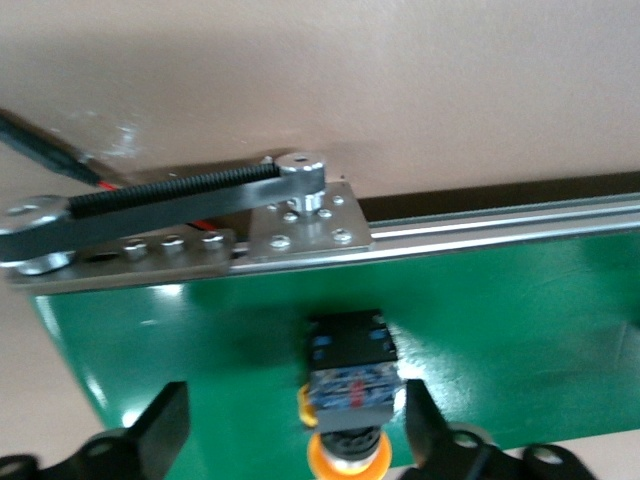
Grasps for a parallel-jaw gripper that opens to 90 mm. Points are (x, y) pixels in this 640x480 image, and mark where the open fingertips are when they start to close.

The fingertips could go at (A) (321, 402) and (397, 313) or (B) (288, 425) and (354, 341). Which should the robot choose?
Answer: A

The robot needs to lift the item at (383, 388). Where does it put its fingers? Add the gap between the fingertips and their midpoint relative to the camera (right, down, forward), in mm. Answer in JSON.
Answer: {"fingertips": [[277, 364], [412, 350]], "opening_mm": 58, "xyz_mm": [10, 48, 163]}

